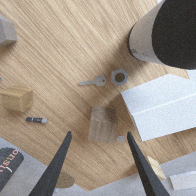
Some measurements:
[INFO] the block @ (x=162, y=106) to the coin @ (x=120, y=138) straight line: 6 inches
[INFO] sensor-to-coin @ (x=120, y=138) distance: 9 inches
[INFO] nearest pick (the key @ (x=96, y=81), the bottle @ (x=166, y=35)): the bottle
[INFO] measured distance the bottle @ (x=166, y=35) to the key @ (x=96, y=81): 5 inches
